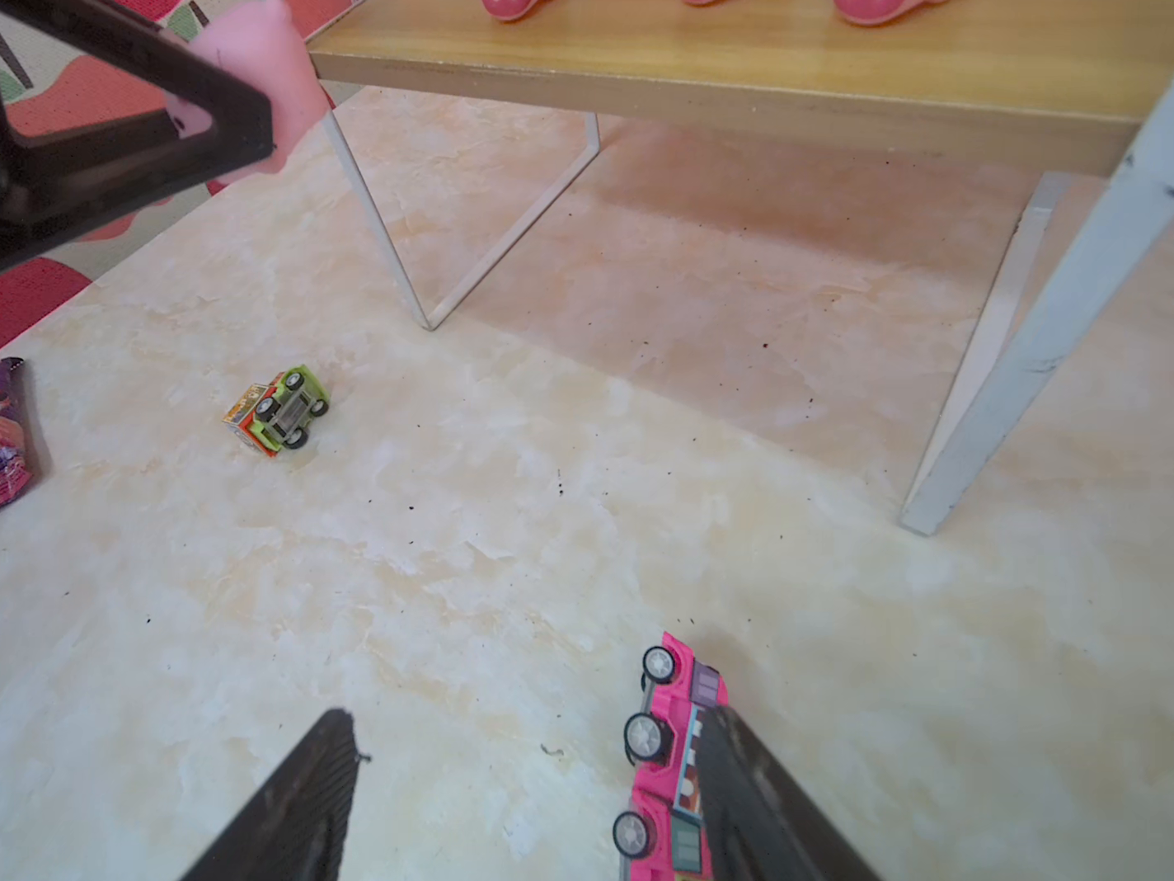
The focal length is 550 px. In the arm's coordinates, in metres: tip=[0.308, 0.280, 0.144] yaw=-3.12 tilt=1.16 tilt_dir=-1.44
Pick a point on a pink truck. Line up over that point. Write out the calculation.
Pink truck: pixel (664, 773)
Spot straight below the gripper: (610, 831)
Gap right in the image: about 0.021 m
Gap up in the image: about 0.012 m
Image right, in the arm's axes = (cos(yaw), sin(yaw)) = (cos(-3.12), sin(-3.12)) = (-1.000, -0.022)
Image up, in the arm's axes = (-sin(yaw), cos(yaw)) = (0.022, -1.000)
Move = gap right * image right + gap up * image up = 0.021 * (-1.000, -0.022) + 0.012 * (0.022, -1.000) = (-0.021, -0.012) m
Target = tip + move = (0.308, 0.280) + (-0.021, -0.012) = (0.287, 0.268) m
Length of the move = sqrt((-0.021)^2 + (-0.012)^2) = 0.024 m
Lined up to begin with (within 0.02 m)? 0.024 >= 0.02, so no
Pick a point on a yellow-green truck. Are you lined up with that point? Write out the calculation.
Yellow-green truck: pixel (281, 410)
Spot straight below the gripper: (610, 831)
Gap right in the image: about -0.174 m
Gap up in the image: about 0.191 m
Image right, in the arm's axes = (cos(yaw), sin(yaw)) = (cos(-3.12), sin(-3.12)) = (-1.000, -0.022)
Image up, in the arm's axes = (-sin(yaw), cos(yaw)) = (0.022, -1.000)
Move = gap right * image right + gap up * image up = -0.174 * (-1.000, -0.022) + 0.191 * (0.022, -1.000) = (0.178, -0.187) m
Target = tip + move = (0.308, 0.280) + (0.178, -0.187) = (0.486, 0.093) m
Length of the move = sqrt(0.178^2 + (-0.187)^2) = 0.258 m
Lined up (within 0.02 m)? 0.258 >= 0.02, so no
